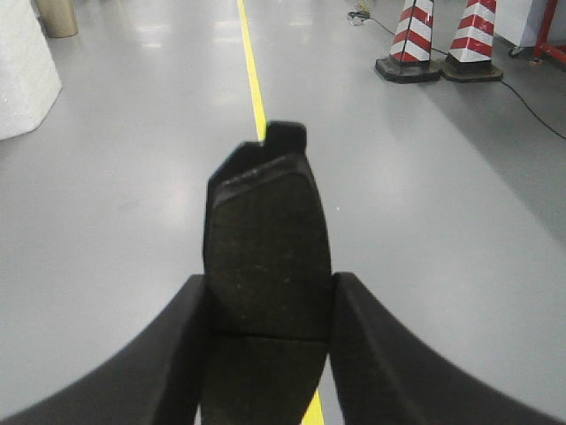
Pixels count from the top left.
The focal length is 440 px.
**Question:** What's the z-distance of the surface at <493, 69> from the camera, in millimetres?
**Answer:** About 2807 millimetres.

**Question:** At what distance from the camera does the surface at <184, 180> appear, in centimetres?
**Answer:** Approximately 191.2 centimetres.

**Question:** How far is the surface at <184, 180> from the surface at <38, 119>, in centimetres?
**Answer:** Best guess: 102.1 centimetres.

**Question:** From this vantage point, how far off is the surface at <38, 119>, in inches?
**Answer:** The depth is 92.3 inches.

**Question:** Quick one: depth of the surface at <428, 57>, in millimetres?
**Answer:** I'd say 2770 millimetres.

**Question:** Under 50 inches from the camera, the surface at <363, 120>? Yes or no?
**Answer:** no

